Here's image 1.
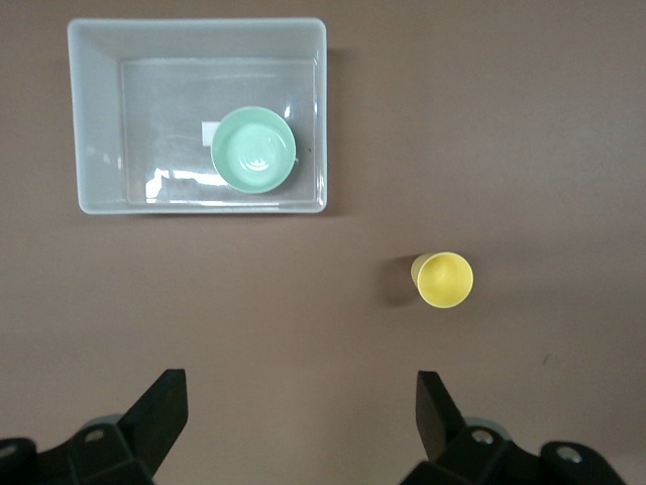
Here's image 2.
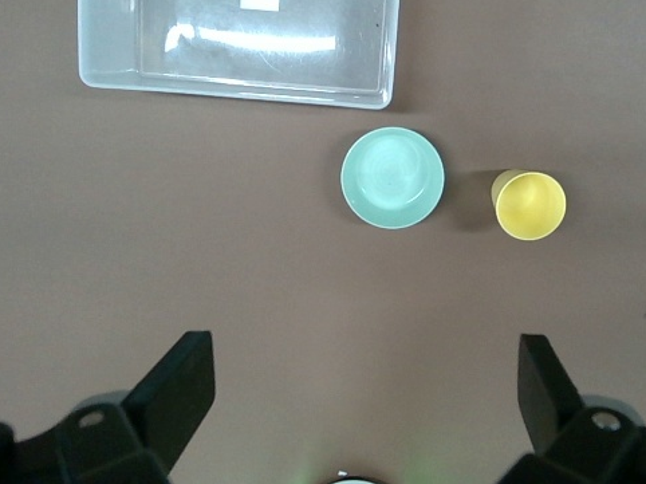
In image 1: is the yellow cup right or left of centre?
right
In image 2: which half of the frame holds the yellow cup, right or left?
right
